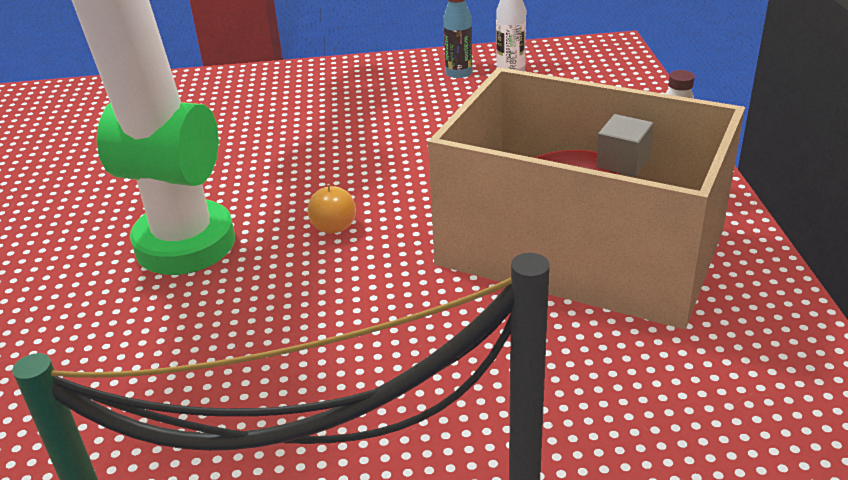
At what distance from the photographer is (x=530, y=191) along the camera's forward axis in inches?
37.55

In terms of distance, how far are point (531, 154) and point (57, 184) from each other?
0.670 meters

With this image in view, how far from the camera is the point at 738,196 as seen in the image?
1165 millimetres

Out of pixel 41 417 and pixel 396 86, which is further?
pixel 396 86

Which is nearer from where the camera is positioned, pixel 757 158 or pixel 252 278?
pixel 252 278

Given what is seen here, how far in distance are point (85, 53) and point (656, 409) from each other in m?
3.222

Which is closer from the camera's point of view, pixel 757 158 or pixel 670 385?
pixel 670 385

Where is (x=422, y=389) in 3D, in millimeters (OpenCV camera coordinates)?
(-2, 152, 910)

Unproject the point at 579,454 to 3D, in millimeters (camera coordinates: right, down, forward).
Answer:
(145, 199, 832)

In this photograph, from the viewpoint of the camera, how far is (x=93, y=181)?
1274mm

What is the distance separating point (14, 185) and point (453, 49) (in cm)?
69.8

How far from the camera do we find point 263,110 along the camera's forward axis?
4.682 feet

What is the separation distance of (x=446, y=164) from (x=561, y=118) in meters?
0.204

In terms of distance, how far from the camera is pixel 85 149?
4.433 ft

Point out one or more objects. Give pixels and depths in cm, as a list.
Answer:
- block (624, 145): 100.2 cm

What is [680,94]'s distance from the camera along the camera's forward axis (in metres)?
1.088

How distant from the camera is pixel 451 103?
141.5 cm

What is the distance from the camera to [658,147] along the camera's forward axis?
3.520 ft
